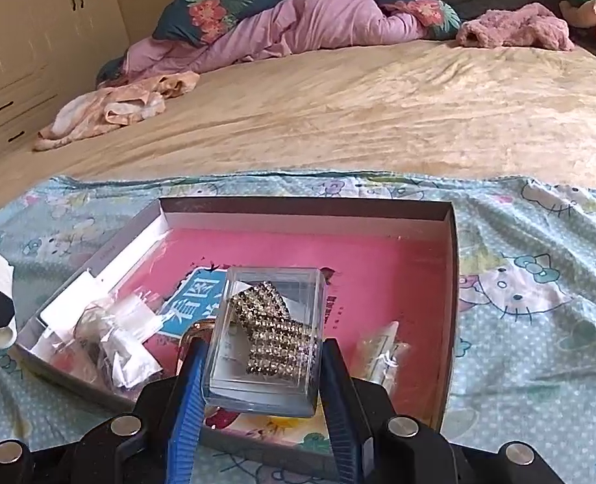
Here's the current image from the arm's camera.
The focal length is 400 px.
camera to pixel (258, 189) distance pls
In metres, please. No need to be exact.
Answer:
Pixel (258, 189) sits about 0.46 metres away.
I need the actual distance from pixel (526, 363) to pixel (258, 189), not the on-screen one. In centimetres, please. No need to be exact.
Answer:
Looks like 34 centimetres.
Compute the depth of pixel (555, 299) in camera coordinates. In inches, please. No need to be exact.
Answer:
10 inches from the camera.
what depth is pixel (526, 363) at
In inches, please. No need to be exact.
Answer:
Around 8 inches.
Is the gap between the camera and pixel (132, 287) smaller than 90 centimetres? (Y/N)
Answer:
Y
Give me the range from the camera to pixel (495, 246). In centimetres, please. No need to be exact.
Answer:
It's about 31 centimetres away.
